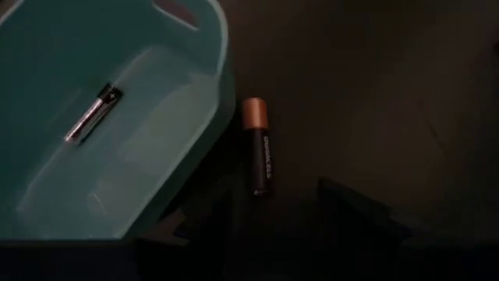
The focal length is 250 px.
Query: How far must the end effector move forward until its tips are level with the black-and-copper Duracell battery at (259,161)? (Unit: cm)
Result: 2.3 cm
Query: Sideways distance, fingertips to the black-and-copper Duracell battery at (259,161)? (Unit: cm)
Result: Left 0.6 cm
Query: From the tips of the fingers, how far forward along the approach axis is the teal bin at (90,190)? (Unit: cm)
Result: 3.1 cm
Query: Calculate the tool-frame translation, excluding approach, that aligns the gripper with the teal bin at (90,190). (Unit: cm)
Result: Left 10.4 cm / down 2.0 cm
